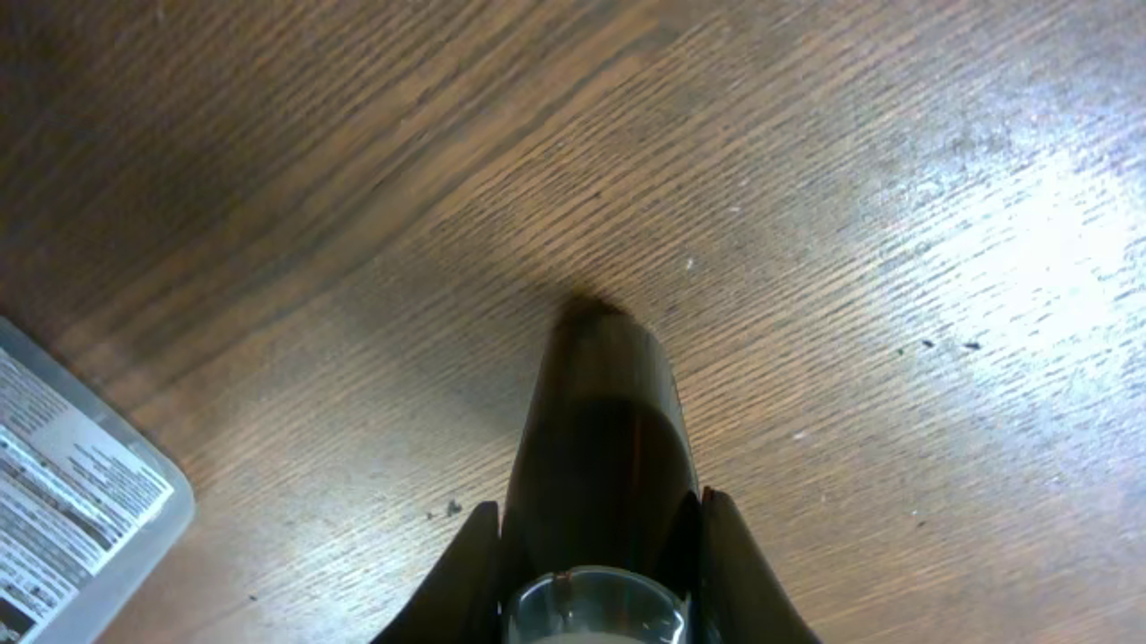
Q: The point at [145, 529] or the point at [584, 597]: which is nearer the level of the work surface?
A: point at [145, 529]
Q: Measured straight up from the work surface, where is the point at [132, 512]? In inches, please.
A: 1
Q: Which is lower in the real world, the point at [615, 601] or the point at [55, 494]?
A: point at [55, 494]
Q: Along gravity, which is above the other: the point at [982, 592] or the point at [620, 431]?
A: point at [620, 431]
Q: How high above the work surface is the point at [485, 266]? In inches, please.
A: 0
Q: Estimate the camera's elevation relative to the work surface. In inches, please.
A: 5
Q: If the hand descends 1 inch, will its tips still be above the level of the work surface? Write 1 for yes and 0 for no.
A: 1
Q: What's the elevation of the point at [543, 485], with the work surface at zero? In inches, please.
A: 3
